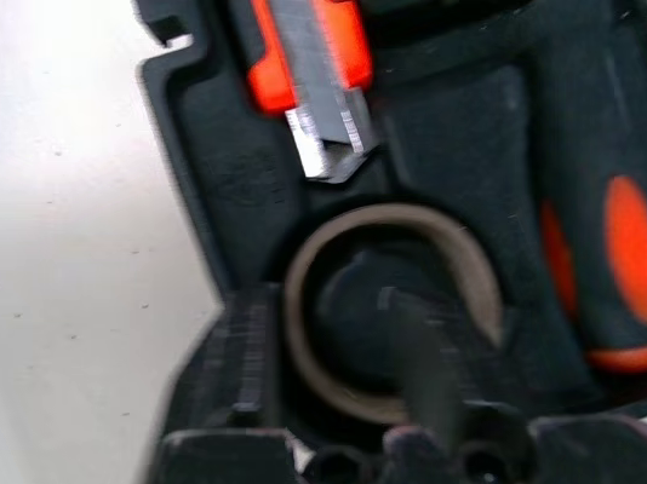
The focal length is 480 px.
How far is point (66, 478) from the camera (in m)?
0.131
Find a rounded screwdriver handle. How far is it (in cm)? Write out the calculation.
Pixel: (630, 272)
Endpoints: (557, 45), (639, 372)
Span in the image = √((639 - 557)² + (372 - 45)²) = 337 px
Physical span ≈ 7.5 cm
Depth = focal length × physical span / span in the image = 480 × 7.5 / 337 = 10.7 cm
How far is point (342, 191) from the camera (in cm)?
11.4
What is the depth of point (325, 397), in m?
0.111
